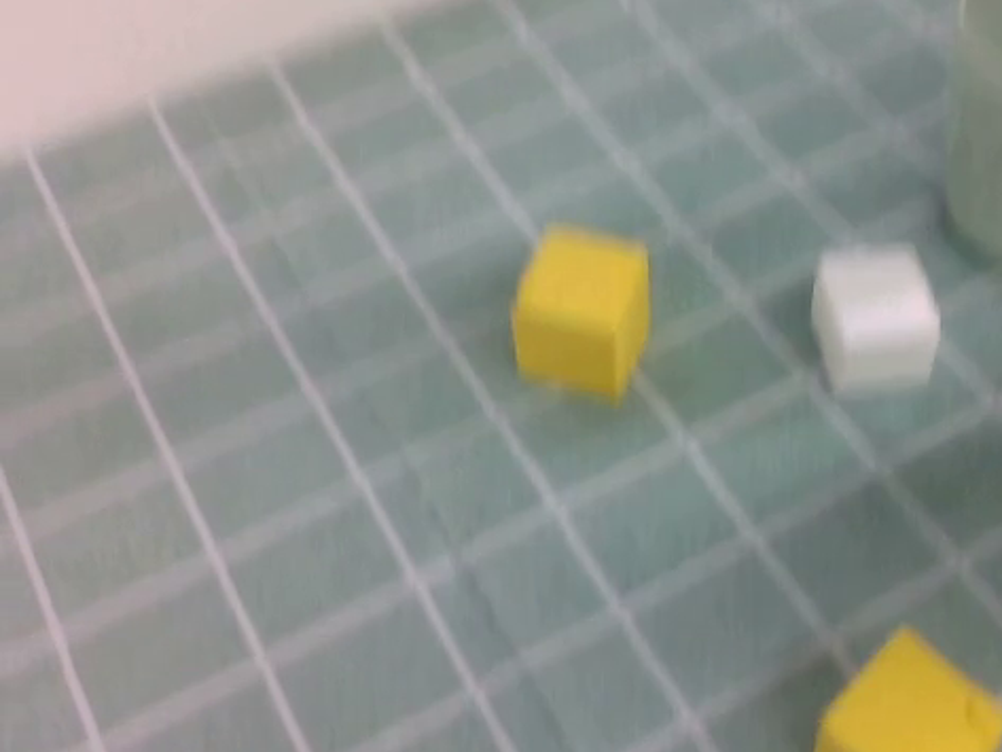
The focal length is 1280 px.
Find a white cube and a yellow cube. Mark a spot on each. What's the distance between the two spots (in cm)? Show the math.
White cube: at (873, 310), depth ≈ 42.0 cm
Yellow cube: at (911, 738), depth ≈ 32.7 cm
Gap in the image plane ≈ 11.6 cm
Depth gap = 42.0 − 32.7 = 9.3 cm
Straight-line distance = √(gap in the image plane² + depth gap²) = √(11.6² + 9.3²) = 14.9 cm
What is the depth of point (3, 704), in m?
0.373
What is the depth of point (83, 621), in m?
0.389
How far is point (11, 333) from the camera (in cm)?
45.8
